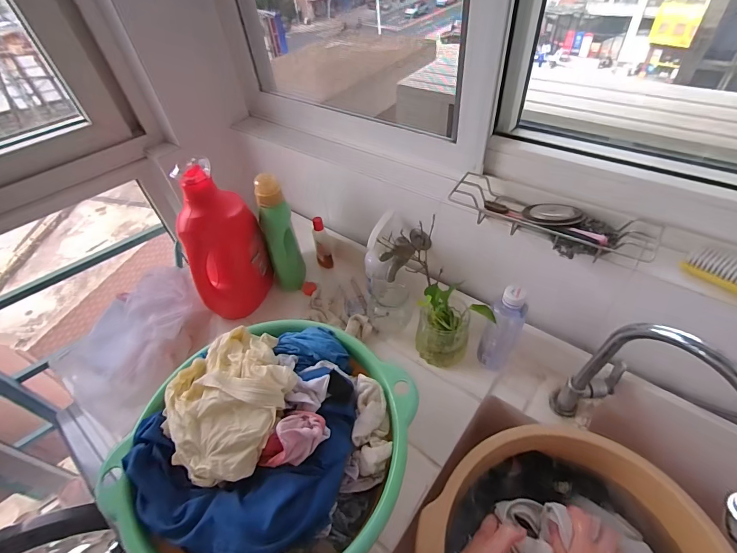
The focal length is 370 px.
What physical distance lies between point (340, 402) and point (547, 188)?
1.546 feet

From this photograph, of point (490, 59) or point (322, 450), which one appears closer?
point (322, 450)

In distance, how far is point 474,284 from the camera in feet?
2.474

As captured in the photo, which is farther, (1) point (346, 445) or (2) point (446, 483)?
(2) point (446, 483)

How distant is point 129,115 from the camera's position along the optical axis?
2.927ft

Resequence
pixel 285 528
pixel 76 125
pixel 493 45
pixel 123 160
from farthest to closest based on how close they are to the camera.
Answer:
pixel 123 160
pixel 76 125
pixel 493 45
pixel 285 528

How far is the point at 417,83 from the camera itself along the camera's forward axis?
0.937 m

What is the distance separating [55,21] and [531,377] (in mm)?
1149

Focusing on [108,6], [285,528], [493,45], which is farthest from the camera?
[108,6]

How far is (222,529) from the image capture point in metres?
0.399

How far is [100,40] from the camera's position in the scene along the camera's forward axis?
79.1 cm

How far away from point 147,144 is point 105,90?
13.9cm

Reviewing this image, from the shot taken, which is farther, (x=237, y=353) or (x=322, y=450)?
(x=237, y=353)

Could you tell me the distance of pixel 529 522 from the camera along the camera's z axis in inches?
20.85

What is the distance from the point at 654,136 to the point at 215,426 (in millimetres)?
981

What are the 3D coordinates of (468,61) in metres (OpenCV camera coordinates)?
(0.144, -0.310, 0.533)

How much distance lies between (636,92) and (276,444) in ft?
3.650

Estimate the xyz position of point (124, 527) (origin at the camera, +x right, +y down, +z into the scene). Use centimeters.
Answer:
(-27.5, 28.3, 41.8)

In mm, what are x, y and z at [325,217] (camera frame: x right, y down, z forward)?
(-106, -146, 916)

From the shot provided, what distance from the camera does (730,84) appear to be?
1034 millimetres

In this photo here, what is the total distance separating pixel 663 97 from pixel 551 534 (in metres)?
0.955

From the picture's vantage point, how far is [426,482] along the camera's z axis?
22.42 inches

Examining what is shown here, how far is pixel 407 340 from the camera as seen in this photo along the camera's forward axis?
2.479 feet
